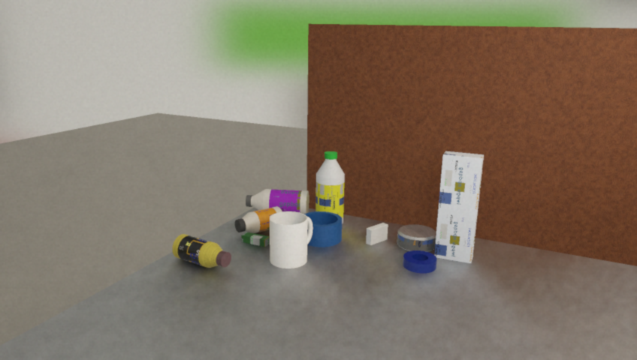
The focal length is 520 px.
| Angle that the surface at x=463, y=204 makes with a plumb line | 0° |
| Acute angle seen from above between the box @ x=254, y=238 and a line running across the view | 25° |
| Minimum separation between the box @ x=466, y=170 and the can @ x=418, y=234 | 0.7 centimeters |
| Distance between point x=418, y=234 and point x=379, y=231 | 8.5 centimeters |
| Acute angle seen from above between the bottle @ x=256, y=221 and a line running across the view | 36° |
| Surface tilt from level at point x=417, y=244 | 89° |
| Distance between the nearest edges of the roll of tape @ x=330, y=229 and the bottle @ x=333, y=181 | 2.7 centimeters |
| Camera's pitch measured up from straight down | 74° |
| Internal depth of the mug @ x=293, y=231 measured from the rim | 9.0 centimeters |
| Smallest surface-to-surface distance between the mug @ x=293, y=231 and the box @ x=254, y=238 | 4.6 centimeters |
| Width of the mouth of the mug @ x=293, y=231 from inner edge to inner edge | 7.3 centimeters |
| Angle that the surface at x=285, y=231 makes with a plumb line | 0° |
